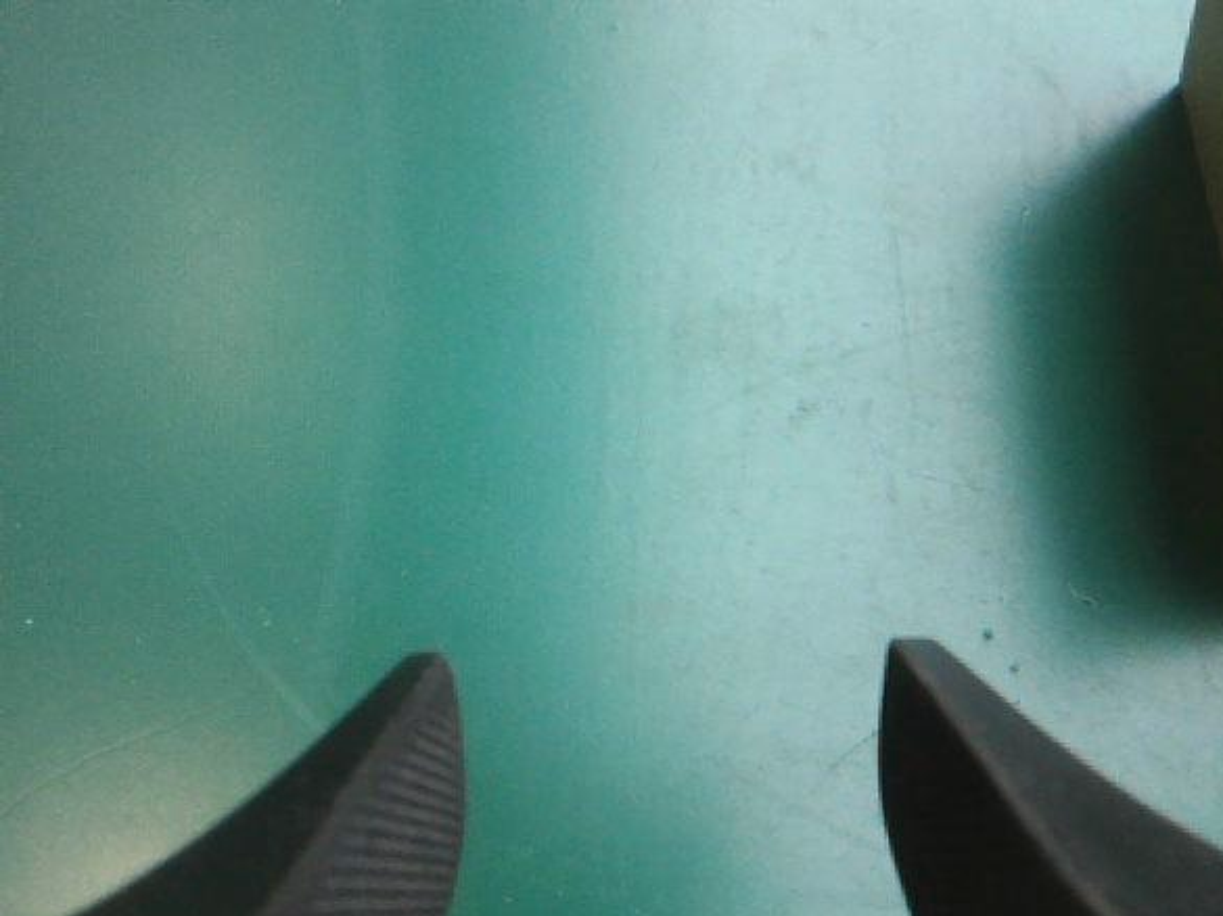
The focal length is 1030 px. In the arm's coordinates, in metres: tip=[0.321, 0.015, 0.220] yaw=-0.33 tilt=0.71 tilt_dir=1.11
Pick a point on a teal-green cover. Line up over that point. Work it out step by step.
Teal-green cover: at (690, 316)
Going straight down, the gripper lands at: (608, 776)
Gap right in the image ~ 0.026 m
Gap up in the image ~ 0.131 m
Image right, in the arm's axes = (cos(yaw), sin(yaw)) = (cos(-0.33), sin(-0.33)) = (0.946, -0.324)
Image up, in the arm's axes = (-sin(yaw), cos(yaw)) = (0.324, 0.946)
Move = gap right * image right + gap up * image up = 0.026 * (0.946, -0.324) + 0.131 * (0.324, 0.946) = (0.067, 0.116) m
Goal = tip + move = (0.321, 0.015) + (0.067, 0.116) = (0.388, 0.131) m
Length of the move = sqrt(0.067**2 + 0.116**2) = 0.134 m
Lined up before moving (within 0.02 m)? 0.134 >= 0.02, so no
